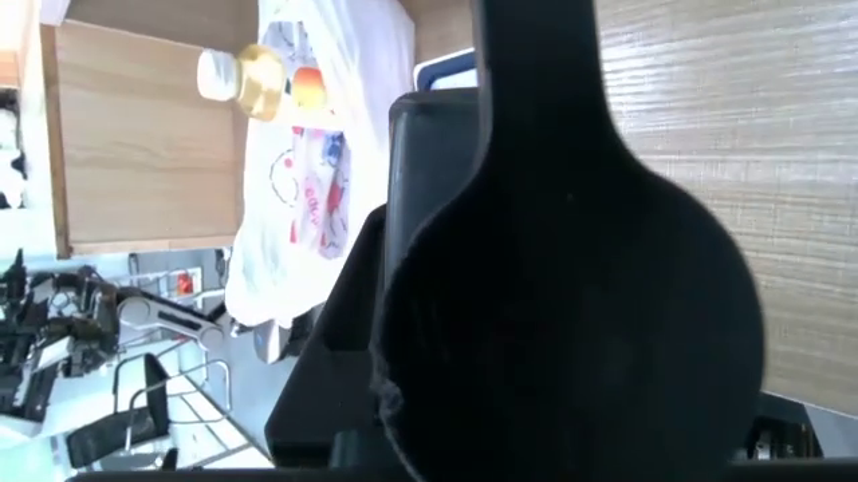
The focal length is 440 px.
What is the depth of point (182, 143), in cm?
74.6
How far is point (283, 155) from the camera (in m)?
0.514
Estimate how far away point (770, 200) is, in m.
0.246
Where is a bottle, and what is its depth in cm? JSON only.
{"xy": [248, 79], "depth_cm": 37.6}
